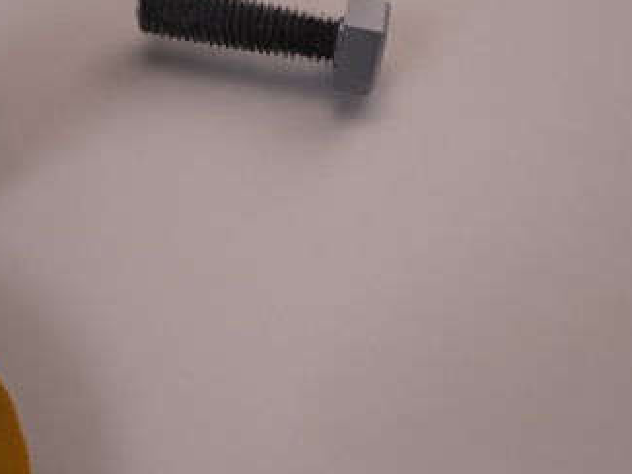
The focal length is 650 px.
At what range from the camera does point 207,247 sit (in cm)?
22.5

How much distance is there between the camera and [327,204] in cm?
24.1

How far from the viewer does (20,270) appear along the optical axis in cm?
21.2

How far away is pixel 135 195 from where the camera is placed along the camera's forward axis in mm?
233

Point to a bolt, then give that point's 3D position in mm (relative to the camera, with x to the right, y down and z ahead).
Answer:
(273,30), at (-16, -76, 256)

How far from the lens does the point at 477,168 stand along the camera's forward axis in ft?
0.848

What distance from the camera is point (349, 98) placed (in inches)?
10.66

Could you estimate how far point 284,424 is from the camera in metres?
0.193
